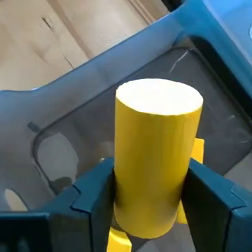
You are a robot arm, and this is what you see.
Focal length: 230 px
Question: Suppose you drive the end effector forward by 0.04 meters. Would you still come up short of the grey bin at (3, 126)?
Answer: No

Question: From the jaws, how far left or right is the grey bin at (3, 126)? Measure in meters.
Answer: Left 0.080 meters

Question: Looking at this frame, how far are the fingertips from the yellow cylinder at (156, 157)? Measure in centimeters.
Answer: 3.4 centimeters

